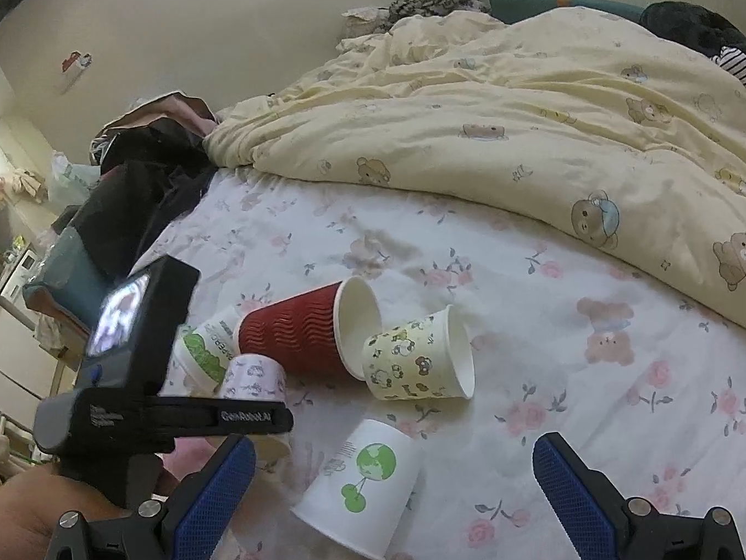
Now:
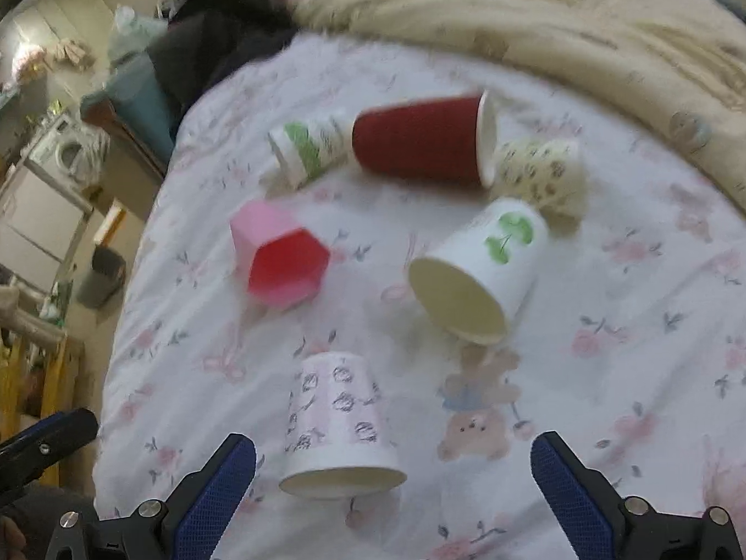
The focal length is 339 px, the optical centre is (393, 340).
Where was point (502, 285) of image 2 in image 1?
[364, 531]
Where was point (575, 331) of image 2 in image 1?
[470, 522]
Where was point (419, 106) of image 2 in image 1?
[286, 311]
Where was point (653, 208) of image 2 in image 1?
[557, 346]
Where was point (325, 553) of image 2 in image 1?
out of view
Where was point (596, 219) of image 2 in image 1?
[489, 387]
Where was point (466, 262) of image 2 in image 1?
[322, 519]
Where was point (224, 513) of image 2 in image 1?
on the gripper
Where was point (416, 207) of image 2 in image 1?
[310, 412]
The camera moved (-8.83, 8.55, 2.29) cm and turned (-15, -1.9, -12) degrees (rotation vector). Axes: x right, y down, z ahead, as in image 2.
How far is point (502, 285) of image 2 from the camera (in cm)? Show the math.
Same point in image 1: (364, 531)
Lens distortion: too large to triangulate
Depth: about 17.1 cm
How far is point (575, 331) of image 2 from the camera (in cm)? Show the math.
Same point in image 1: (470, 522)
Lens distortion: too large to triangulate
Depth: about 20.9 cm
